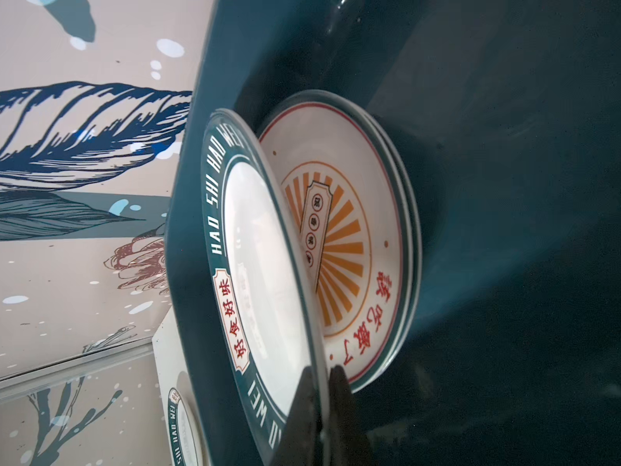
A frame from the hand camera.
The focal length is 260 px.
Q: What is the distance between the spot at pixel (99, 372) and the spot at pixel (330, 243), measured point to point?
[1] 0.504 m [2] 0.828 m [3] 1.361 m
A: 2
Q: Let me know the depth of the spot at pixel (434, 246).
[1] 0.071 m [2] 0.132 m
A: 2
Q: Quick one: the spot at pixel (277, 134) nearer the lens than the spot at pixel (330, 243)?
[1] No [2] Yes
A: 1
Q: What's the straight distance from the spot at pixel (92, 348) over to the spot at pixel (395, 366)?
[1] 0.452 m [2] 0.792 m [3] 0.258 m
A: 2
